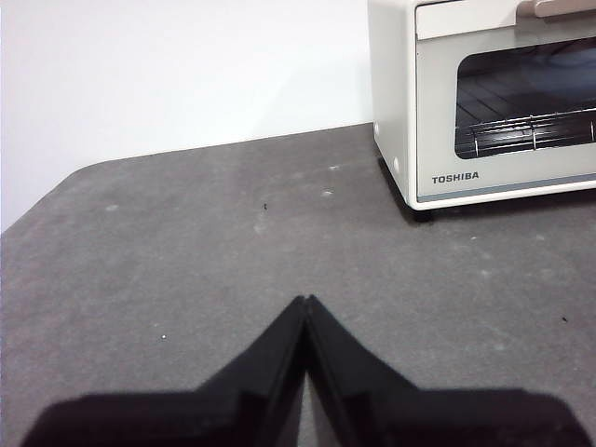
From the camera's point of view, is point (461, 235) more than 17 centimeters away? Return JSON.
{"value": true}
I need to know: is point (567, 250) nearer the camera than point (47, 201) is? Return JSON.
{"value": true}
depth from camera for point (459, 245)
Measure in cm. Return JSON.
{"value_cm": 38.5}
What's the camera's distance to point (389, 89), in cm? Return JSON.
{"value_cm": 41.8}
